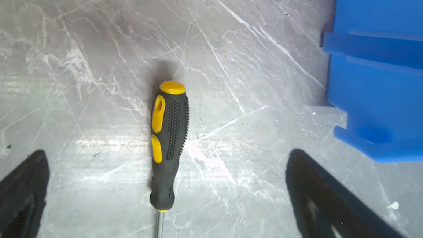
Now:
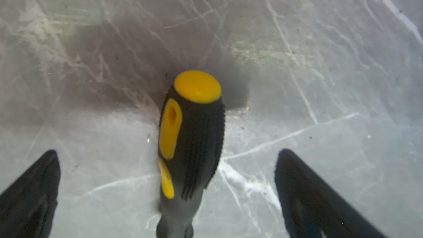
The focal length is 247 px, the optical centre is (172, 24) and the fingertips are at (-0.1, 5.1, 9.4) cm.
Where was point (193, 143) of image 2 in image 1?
[171, 121]
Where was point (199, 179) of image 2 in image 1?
[177, 144]
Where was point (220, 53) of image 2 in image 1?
[184, 71]
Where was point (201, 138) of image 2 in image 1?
[176, 117]
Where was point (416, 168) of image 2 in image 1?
[308, 141]
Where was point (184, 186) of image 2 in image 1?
[168, 149]
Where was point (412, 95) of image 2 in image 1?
[294, 92]
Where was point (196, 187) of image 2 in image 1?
[175, 150]
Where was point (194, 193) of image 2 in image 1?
[174, 155]
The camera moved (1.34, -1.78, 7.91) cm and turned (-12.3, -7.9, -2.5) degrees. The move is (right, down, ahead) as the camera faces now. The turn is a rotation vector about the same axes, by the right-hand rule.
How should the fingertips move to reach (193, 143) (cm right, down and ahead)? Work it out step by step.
Match in image 1: (171, 121)
Lens distortion: small
Without the rotation = (171, 121) rotated by (12.3, 7.9, 2.5) degrees = (202, 65)
Parallax in y = 65 − 143 = -78 px
Pixels from centre = 65 − 24 = 41 px
Depth = (focal length × move down − pixels from centre × move ahead) / parallax = (247 × (-1.78) − 41 × 7.91) / (-78) = (-439.66 − 324.31) / (-78) = -763.97 / (-78) = 9.8 cm
Right of the camera ≈ 0.9 cm
Down from the camera ≈ 4.4 cm
Offset = (right, down, depth) − fingertips = (0.9, 4.4, 9.8) − (-0.1, 5.1, 9.4) = (1.0, -0.7, 0.4) cm
Would the fingertips close on that exact spot? maybe
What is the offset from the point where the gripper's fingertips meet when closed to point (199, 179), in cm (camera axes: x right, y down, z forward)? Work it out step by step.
Match in image 1: (177, 144)
Lens distortion: small
Without the rotation = (177, 144) rotated by (12.3, 7.9, 2.5) degrees = (206, 85)
Parallax in y = 85 − 179 = -94 px
Pixels from centre = 85 − 24 = 61 px
Depth = (focal length × move down − pixels from centre × move ahead) / parallax = (247 × (-1.78) − 61 × 7.91) / (-94) = (-439.66 − 482.51) / (-94) = -922.17 / (-94) = 9.8 cm
Right of the camera ≈ 1.1 cm
Down from the camera ≈ 5.8 cm
Offset = (right, down, depth) − fingertips = (1.1, 5.8, 9.8) − (-0.1, 5.1, 9.4) = (1.2, 0.7, 0.4) cm
Would the fingertips close on that exact spot? yes
